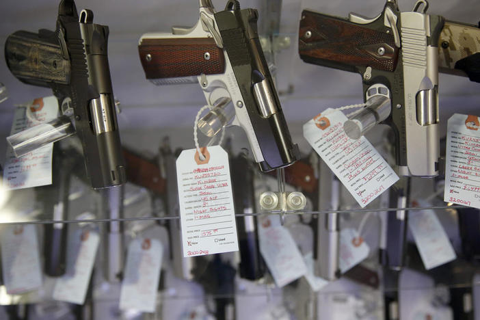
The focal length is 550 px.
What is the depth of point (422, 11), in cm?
52.5
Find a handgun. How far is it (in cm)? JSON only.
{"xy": [247, 221], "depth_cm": 66.1}
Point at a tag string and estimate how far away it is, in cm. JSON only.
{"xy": [196, 134], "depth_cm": 56.6}
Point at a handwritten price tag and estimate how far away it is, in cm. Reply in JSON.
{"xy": [206, 203], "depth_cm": 52.8}
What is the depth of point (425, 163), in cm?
52.4
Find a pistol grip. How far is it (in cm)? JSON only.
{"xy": [180, 57], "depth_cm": 55.1}
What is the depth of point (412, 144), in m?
0.526
